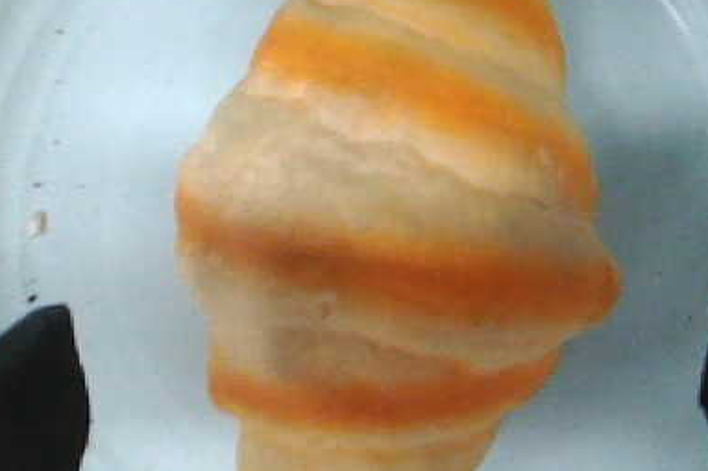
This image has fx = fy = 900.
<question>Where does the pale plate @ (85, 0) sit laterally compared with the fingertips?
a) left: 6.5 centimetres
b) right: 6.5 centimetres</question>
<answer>a</answer>
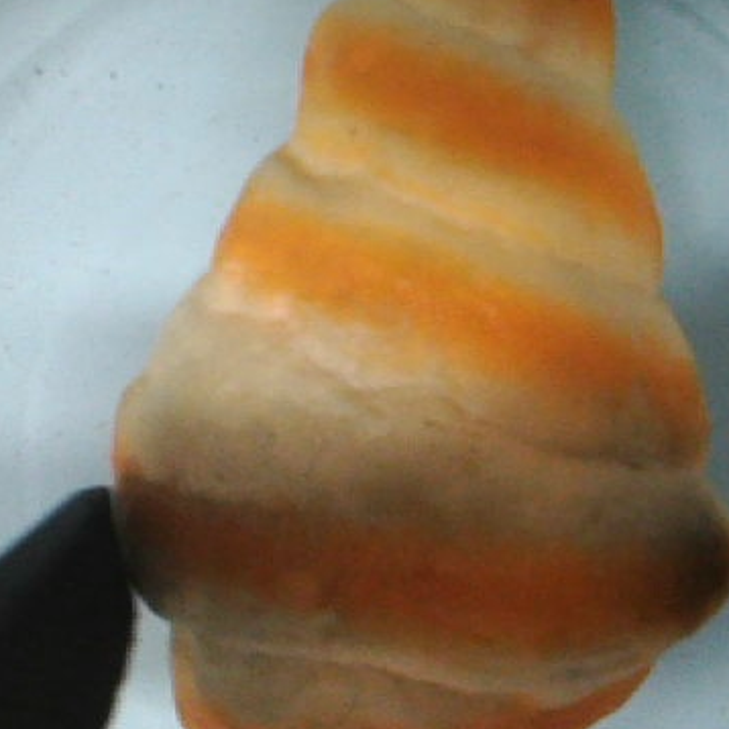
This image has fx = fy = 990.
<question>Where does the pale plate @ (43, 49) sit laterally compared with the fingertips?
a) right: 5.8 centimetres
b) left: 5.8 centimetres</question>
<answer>b</answer>
